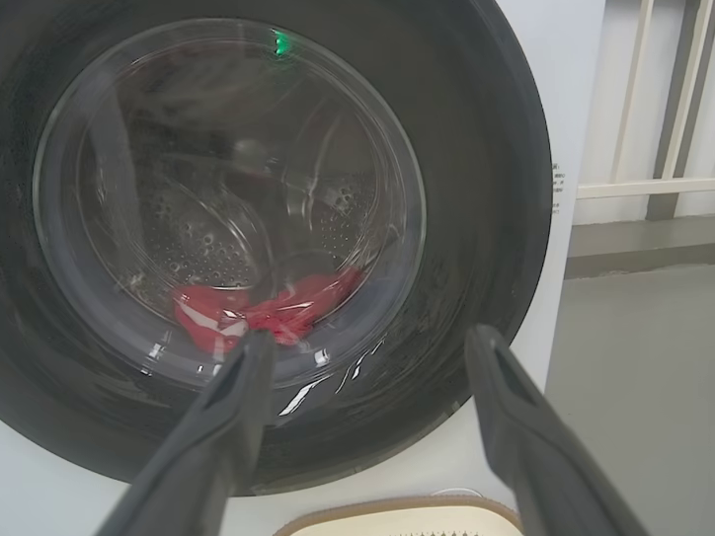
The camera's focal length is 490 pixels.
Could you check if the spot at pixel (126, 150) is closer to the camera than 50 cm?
Yep
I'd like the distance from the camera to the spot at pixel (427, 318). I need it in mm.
416 mm
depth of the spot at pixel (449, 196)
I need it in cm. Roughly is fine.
37 cm
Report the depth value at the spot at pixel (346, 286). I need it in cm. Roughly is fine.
49 cm
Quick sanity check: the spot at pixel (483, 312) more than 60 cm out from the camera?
Nope
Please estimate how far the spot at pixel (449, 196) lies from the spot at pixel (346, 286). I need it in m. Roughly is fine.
0.16 m
